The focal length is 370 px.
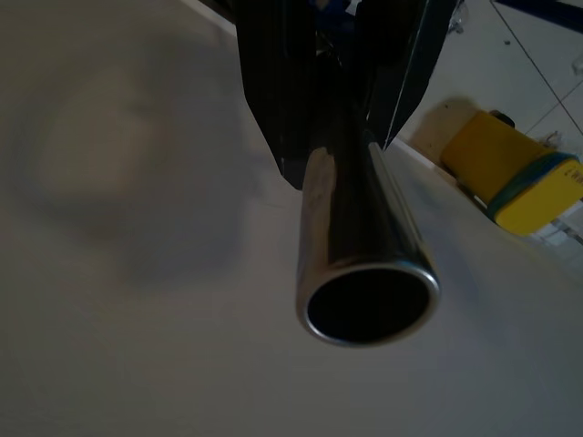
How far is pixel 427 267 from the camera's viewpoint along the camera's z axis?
0.062 m

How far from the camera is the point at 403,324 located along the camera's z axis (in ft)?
0.216

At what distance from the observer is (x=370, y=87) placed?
0.239 ft
